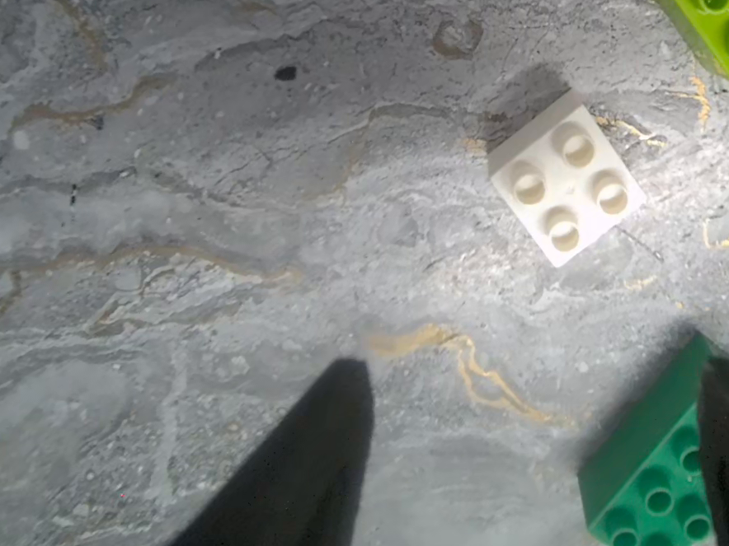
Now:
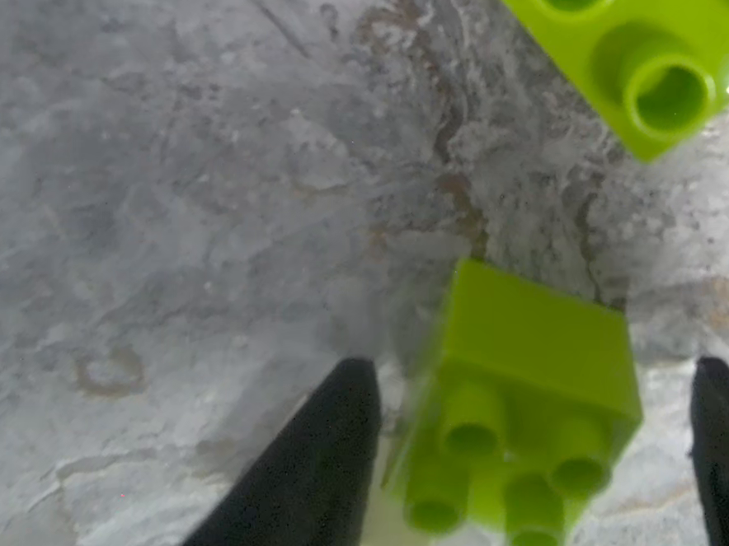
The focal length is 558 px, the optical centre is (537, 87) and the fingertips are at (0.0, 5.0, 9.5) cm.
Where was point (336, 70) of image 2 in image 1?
out of view
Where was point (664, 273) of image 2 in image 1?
out of view
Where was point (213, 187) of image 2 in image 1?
out of view
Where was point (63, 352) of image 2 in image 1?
[437, 13]
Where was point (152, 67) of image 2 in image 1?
out of view
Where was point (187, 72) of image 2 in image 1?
out of view
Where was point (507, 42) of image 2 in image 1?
out of view
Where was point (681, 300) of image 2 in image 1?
out of view
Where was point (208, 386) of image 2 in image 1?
[512, 67]
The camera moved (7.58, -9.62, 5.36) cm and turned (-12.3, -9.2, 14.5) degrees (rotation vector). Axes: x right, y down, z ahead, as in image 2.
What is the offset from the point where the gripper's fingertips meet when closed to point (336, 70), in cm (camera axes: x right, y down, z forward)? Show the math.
Same point in image 1: out of view, so can't triangulate
Estimated depth ~ 8.3 cm
Right of the camera = (x - centre x) * depth / focal length = (336 - 537) * 8.3 / 558 = -3.0 cm
Down from the camera = (y - centre y) * depth / focal length = (70 - 87) * 8.3 / 558 = -0.3 cm
Offset = (right, down, depth) - fingertips = (-3.0, -0.3, 8.3) - (0.0, 5.0, 9.5) = (-3.0, -5.3, -1.2) cm
Between the fingers? no
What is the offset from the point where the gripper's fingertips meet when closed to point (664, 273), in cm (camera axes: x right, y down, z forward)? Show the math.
Same point in image 1: out of view, so can't triangulate
Estimated depth ~ 9.6 cm
Right of the camera ~ 2.2 cm
Down from the camera ~ 3.0 cm
Offset = (right, down, depth) - fingertips = (2.2, 3.0, 9.6) - (0.0, 5.0, 9.5) = (2.2, -2.0, 0.1) cm
Between the fingers? maybe
